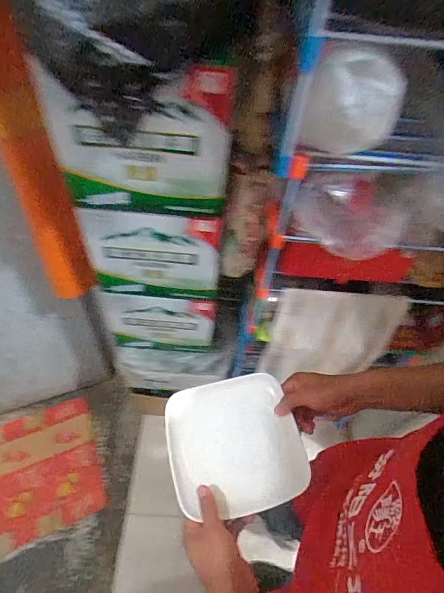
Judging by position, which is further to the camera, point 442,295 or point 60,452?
point 60,452

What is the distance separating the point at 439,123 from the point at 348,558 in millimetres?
605

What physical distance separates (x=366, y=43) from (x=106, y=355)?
1.339 meters

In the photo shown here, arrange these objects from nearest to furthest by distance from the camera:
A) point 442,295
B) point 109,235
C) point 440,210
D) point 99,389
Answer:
point 440,210 < point 109,235 < point 442,295 < point 99,389

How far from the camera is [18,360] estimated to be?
138.3cm

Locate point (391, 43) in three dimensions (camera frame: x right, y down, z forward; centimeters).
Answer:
(21.9, -32.7, 48.0)

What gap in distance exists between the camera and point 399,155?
0.600 m

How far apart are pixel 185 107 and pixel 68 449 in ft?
4.935

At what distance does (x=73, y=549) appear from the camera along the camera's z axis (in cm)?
138.7

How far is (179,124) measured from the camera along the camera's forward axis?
1.925 feet

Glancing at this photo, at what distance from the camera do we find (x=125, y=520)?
1436 mm

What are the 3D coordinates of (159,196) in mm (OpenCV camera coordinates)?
(-120, -193, 713)

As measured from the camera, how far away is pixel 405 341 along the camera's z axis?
104.6cm

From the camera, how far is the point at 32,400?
1674 mm

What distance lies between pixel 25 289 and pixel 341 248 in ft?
3.062

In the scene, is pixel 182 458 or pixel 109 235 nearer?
pixel 182 458

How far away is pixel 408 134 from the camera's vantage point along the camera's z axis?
22.46 inches

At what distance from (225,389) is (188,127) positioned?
42.6 centimetres

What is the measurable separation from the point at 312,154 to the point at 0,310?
3.473ft

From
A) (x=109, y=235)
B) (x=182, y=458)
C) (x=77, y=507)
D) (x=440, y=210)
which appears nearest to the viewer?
(x=182, y=458)

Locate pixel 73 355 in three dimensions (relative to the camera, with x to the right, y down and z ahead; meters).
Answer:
(-0.582, 0.231, 1.458)

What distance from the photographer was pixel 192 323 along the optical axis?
1076 mm

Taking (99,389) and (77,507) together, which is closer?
(77,507)
